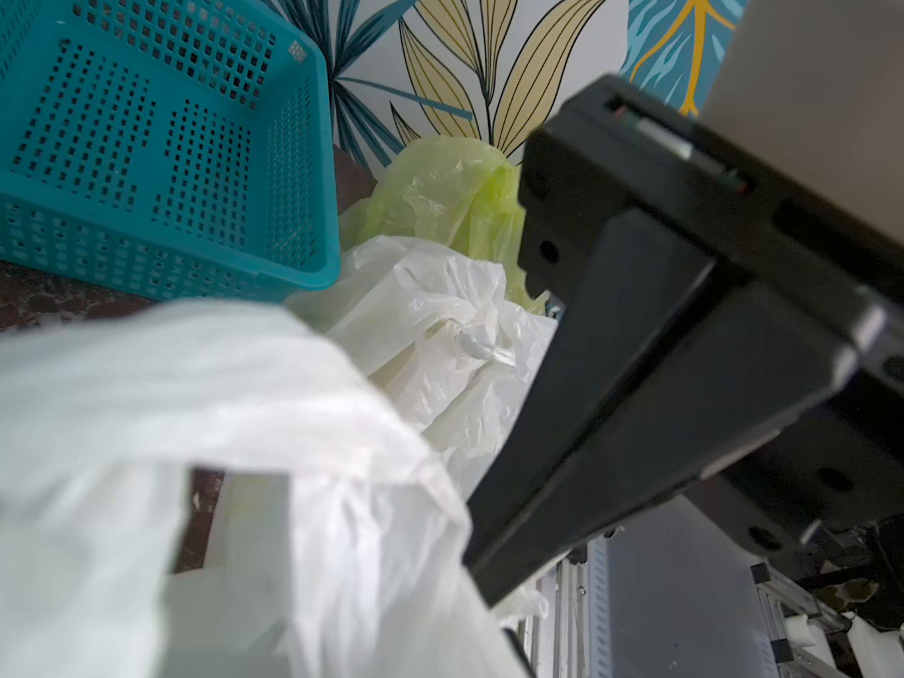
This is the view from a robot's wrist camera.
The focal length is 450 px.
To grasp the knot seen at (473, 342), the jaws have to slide right.
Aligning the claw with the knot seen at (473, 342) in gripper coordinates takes 0.012 metres to the right and 0.035 metres down.
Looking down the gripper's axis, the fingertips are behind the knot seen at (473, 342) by 0.260 metres.
